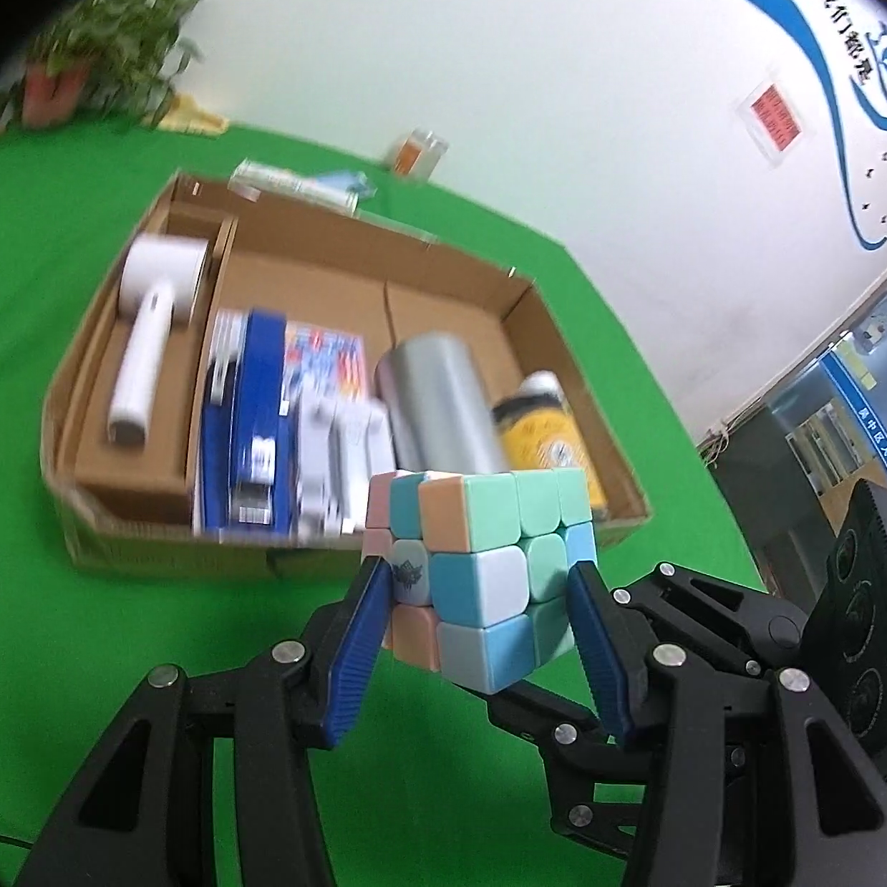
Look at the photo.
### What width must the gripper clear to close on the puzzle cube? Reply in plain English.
2.6cm

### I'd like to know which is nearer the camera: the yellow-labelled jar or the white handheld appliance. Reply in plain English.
It's the white handheld appliance.

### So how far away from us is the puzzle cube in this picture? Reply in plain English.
The depth is 10.4cm.

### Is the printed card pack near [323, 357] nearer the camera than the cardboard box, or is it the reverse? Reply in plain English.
The cardboard box, it seems.

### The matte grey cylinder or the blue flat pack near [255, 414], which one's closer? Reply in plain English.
The blue flat pack.

